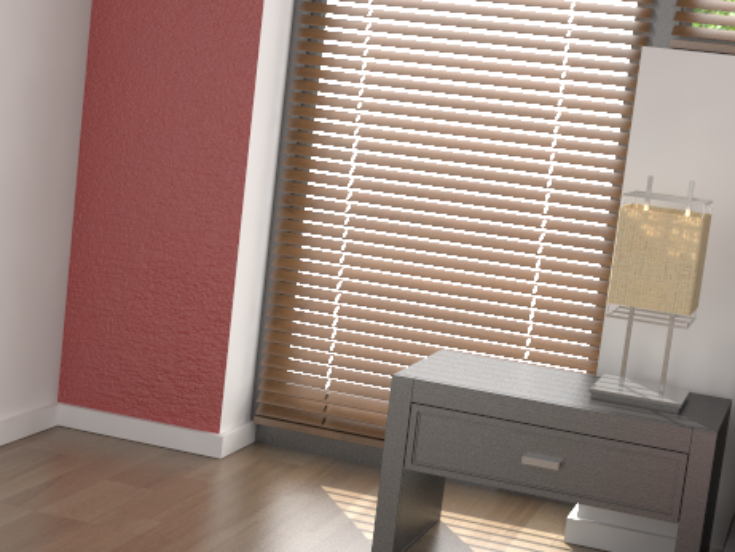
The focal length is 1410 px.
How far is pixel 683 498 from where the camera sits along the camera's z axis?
9.50 ft

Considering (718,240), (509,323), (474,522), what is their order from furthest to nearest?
1. (509,323)
2. (474,522)
3. (718,240)

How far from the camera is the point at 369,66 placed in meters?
3.79

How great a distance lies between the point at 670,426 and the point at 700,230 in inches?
16.6

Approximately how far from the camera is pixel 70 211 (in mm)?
3894

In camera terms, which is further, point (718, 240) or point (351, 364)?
point (351, 364)

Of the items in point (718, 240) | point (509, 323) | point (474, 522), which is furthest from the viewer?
point (509, 323)

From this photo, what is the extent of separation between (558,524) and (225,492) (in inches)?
33.2

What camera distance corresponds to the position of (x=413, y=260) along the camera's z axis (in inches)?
149

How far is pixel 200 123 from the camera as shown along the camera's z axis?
3.76 m

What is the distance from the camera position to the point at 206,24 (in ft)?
12.2

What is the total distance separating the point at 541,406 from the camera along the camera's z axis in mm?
2975

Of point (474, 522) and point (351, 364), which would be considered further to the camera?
point (351, 364)

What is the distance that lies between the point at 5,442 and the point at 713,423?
1843 mm

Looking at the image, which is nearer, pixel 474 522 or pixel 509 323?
pixel 474 522

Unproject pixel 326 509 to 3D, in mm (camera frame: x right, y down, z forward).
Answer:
(-101, 573, 3469)

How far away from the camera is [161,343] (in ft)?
12.7

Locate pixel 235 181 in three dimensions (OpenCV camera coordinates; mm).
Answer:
(-349, -251, 3745)

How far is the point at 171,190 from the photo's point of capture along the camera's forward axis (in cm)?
381

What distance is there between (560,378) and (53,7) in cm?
161

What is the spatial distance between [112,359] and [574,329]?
1.27 m

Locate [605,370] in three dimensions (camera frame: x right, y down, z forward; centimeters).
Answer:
(57, 23, 337)

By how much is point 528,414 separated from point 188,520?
849mm
